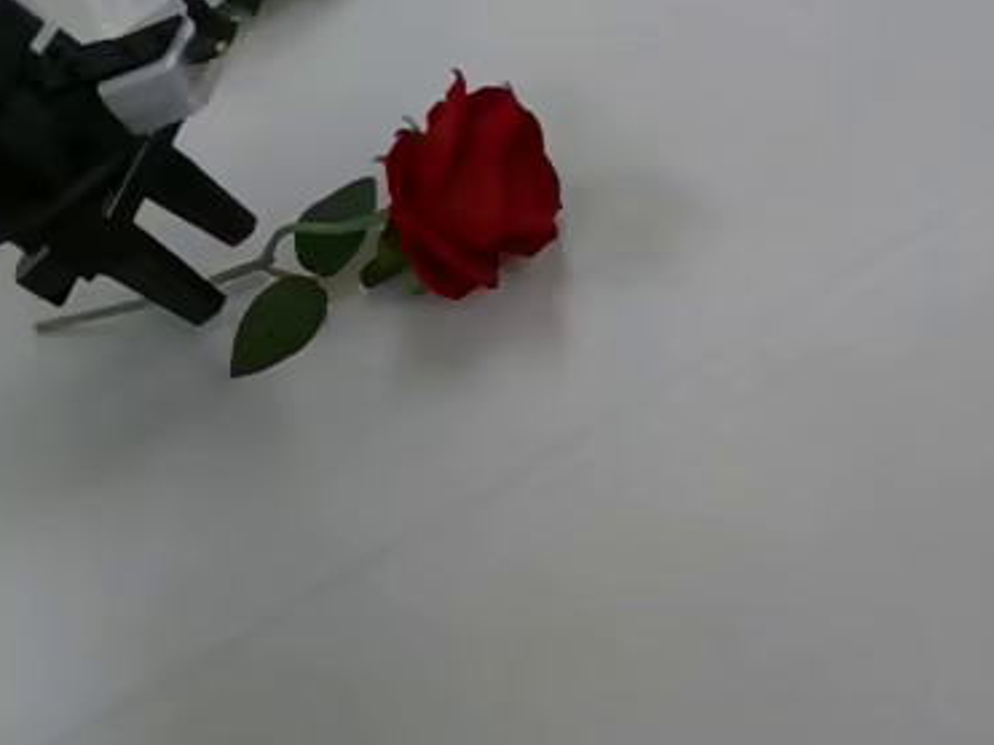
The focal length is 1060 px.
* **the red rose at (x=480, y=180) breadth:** 7.2 centimeters
